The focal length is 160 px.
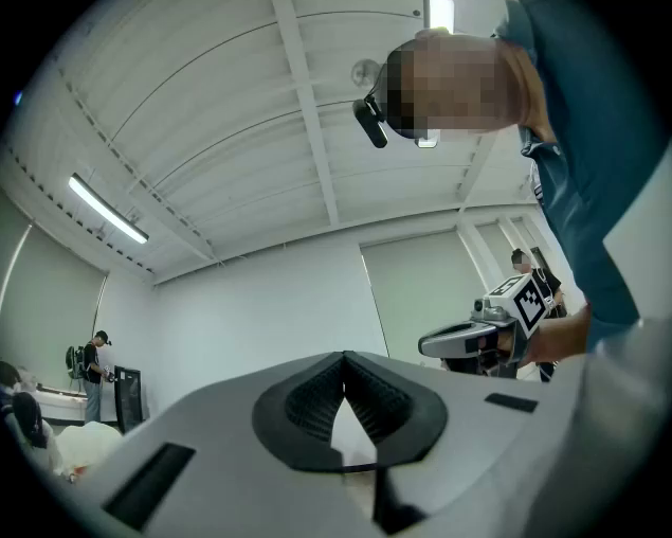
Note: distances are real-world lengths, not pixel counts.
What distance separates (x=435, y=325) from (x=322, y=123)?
231.0 cm

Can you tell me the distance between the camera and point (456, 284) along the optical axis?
1.753m

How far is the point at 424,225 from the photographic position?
2029 mm

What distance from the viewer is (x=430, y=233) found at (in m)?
2.117

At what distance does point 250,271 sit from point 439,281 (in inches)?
98.41

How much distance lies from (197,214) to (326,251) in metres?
1.710

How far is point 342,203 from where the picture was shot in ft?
6.227

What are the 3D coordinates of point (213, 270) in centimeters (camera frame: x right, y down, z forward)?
(-194.6, 2.5, 218.4)

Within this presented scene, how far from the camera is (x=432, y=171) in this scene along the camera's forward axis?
160.2 cm

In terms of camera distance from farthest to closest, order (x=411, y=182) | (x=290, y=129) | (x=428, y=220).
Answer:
(x=428, y=220) > (x=411, y=182) > (x=290, y=129)

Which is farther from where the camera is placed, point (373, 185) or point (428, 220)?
point (428, 220)

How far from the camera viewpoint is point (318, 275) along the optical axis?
6.156ft

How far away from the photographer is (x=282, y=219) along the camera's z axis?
1960 millimetres

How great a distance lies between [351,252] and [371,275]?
38.1 cm

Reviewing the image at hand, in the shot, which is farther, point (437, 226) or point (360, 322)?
point (437, 226)

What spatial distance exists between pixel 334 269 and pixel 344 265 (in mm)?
124

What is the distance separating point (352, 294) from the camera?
5.644ft

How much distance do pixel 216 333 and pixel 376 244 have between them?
8.031 feet

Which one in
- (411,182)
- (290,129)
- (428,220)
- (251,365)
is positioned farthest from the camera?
(428,220)

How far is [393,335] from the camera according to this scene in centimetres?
161.3

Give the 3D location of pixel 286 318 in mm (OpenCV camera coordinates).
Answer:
(-556, 551, 1705)

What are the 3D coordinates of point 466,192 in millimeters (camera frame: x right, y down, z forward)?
(1858, -1102, 1778)
